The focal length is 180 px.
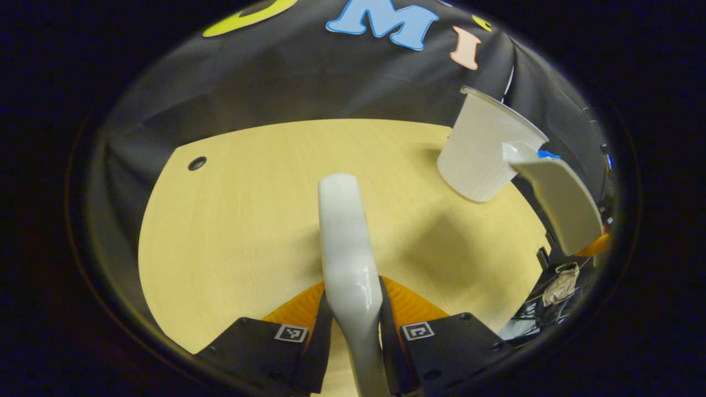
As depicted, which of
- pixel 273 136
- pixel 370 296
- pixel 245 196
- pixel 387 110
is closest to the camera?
pixel 370 296

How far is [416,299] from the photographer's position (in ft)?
0.319

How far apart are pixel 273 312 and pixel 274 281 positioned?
0.396 feet

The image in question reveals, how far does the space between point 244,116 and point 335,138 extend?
30.7 centimetres

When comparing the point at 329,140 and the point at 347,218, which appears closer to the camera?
the point at 347,218

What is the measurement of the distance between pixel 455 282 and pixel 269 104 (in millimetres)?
643

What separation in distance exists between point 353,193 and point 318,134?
0.338m

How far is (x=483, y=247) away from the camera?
0.255 m

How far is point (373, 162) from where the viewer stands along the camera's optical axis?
14.40 inches

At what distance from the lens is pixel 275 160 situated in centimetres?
32.9

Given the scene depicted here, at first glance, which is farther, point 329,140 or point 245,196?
point 329,140

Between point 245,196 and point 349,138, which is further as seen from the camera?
point 349,138

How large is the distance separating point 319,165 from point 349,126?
0.216 m

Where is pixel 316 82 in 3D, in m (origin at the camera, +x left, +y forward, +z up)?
(0.103, 0.387, 0.390)

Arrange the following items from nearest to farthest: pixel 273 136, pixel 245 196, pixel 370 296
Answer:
pixel 370 296, pixel 245 196, pixel 273 136

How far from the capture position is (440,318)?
64mm

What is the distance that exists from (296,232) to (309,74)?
469 mm

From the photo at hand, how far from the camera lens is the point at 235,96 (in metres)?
0.326

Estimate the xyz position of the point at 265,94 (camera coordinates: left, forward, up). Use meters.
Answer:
(0.248, 0.366, 0.347)

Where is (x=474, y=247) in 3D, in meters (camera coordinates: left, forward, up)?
(-0.220, 0.254, -0.093)

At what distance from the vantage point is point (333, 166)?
1.107 feet

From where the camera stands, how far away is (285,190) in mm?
282

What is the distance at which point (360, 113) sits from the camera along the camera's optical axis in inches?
20.55
